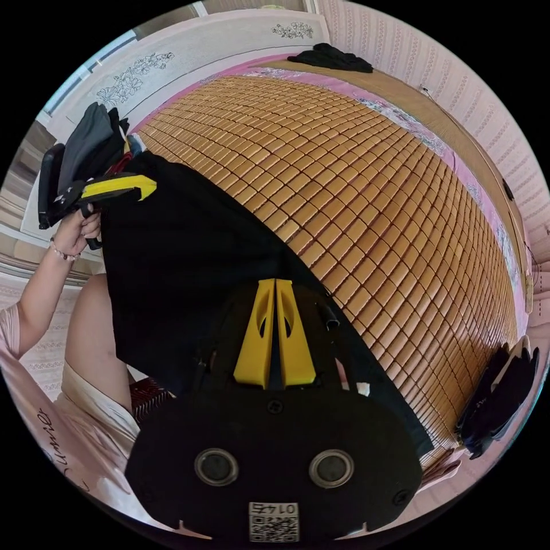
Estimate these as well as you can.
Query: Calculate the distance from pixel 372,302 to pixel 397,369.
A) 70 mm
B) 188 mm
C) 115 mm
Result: C) 115 mm
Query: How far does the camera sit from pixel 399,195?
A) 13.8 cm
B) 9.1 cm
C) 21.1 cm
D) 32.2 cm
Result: C) 21.1 cm
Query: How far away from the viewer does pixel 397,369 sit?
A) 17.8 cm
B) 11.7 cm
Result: A) 17.8 cm
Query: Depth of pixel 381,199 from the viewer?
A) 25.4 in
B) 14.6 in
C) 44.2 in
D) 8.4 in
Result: D) 8.4 in
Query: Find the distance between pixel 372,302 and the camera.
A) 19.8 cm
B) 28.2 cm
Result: A) 19.8 cm
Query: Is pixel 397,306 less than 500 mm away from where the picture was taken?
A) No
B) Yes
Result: B) Yes
